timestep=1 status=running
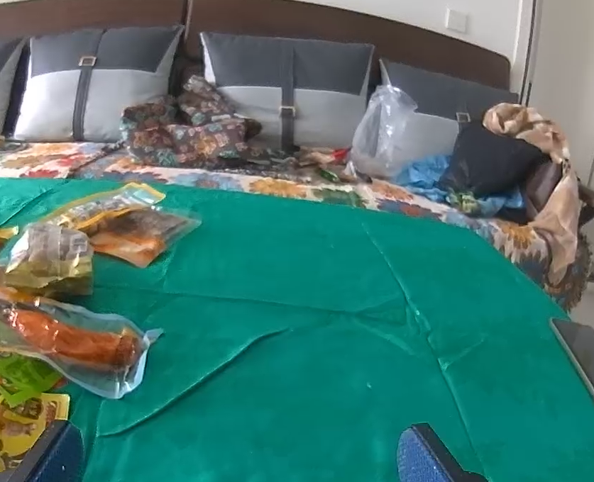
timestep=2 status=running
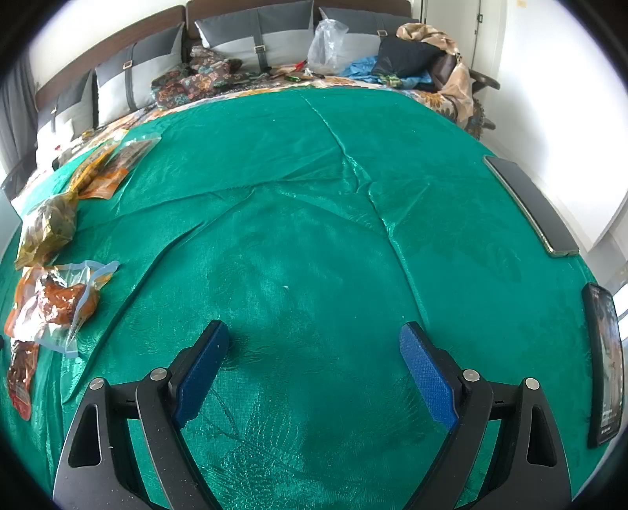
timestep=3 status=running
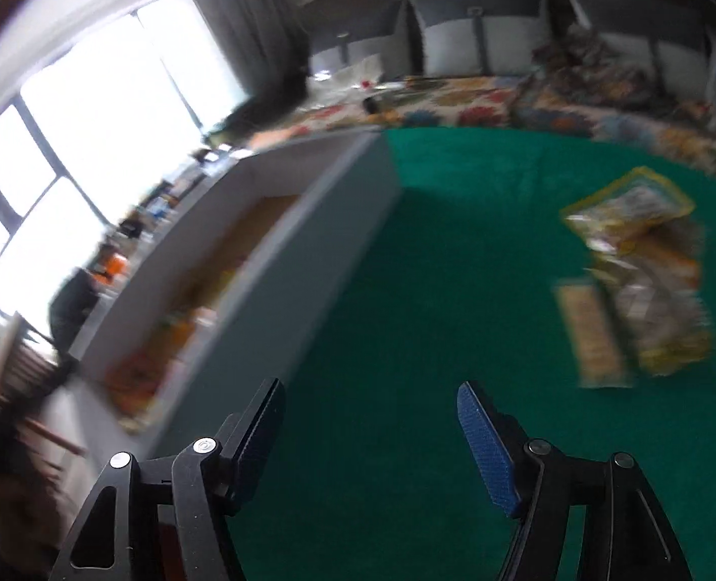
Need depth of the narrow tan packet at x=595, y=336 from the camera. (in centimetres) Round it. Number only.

18

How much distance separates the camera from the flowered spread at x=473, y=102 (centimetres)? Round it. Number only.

68

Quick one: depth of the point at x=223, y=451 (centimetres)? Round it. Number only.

7

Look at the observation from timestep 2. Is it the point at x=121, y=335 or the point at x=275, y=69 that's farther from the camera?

point at x=275, y=69

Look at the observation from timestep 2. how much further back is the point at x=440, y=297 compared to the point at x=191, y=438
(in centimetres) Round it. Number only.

4

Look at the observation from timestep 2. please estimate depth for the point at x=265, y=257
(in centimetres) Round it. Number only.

15

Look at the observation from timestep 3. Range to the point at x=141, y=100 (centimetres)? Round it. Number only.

119

